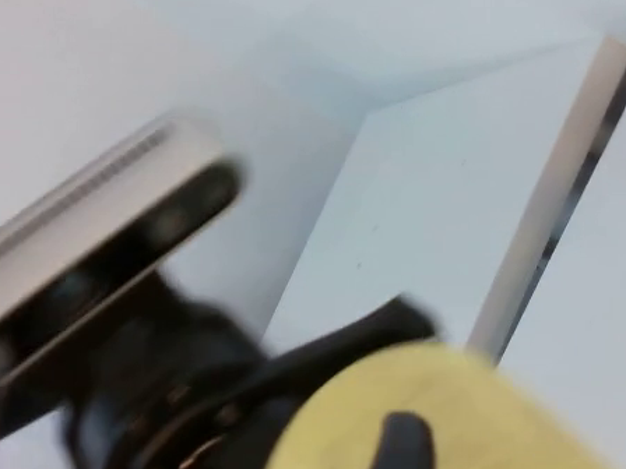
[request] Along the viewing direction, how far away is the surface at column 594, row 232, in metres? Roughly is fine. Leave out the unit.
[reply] 0.63
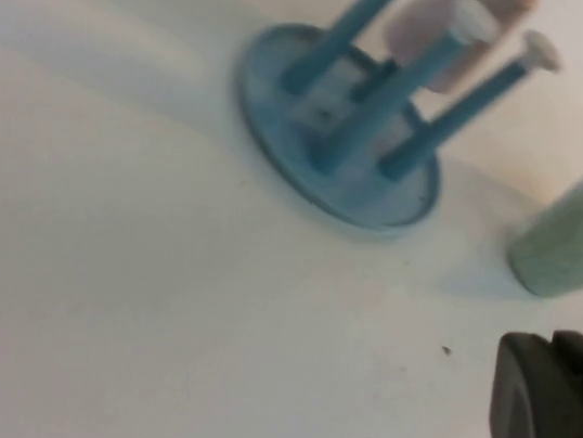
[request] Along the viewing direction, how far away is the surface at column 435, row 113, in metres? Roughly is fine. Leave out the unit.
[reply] 0.60
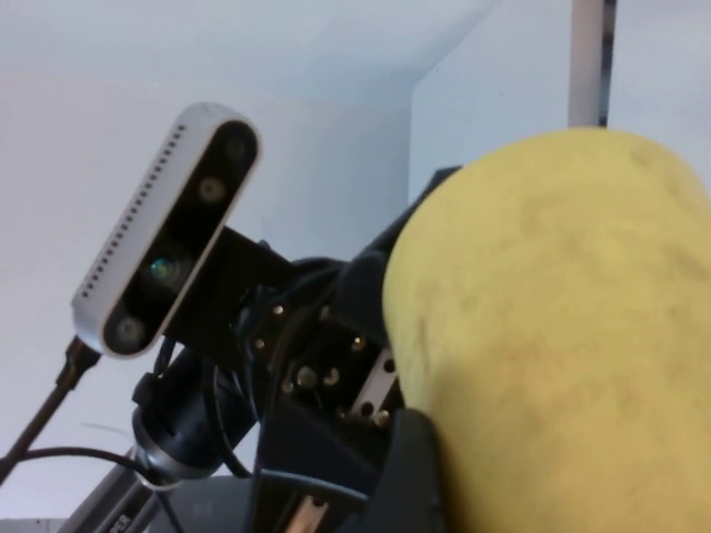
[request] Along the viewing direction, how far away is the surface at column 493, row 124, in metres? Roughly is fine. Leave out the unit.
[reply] 0.85
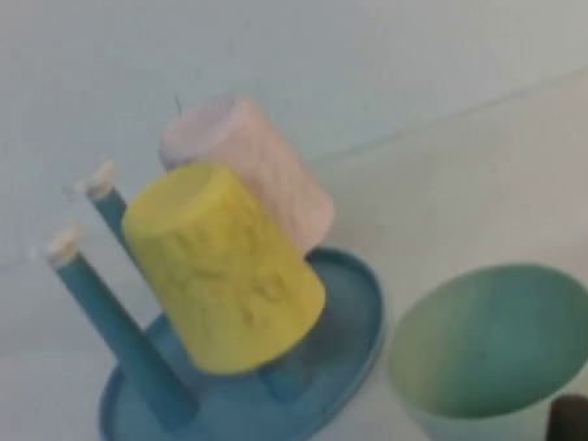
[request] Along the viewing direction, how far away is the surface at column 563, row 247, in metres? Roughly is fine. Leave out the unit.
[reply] 0.44
